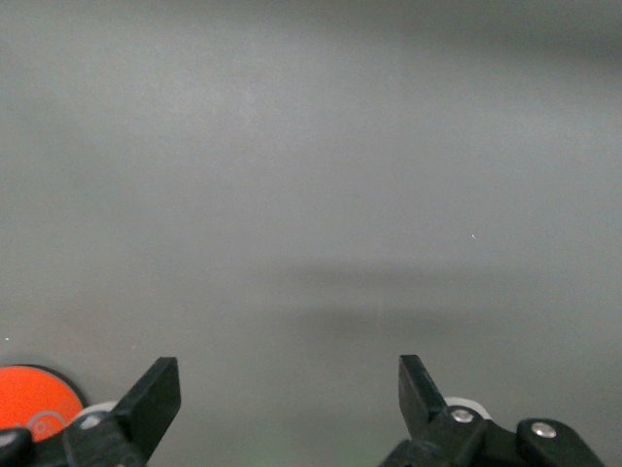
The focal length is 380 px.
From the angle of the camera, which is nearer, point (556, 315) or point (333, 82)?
point (333, 82)

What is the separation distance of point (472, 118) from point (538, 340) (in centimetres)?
37.7

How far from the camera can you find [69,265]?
0.549 m

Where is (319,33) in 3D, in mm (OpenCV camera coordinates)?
(7, -278, 511)

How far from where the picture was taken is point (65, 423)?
1.771ft

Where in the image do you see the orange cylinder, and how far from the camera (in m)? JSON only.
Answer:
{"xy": [34, 399], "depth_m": 0.537}

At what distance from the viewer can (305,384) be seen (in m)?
0.607

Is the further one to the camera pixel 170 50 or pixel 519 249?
pixel 519 249

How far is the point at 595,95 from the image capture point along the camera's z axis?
0.549m

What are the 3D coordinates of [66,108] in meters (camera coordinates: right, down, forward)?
(-0.338, -0.176, 0.509)

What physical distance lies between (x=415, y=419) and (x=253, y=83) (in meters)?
0.491

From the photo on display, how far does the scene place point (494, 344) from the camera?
0.614m

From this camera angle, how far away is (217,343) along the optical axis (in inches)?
23.04

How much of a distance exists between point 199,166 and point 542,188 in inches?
20.19

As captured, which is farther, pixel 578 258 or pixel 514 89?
pixel 578 258

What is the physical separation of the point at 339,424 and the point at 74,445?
59.5 centimetres

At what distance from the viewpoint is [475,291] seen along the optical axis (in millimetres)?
594

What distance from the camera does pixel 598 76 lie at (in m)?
0.544
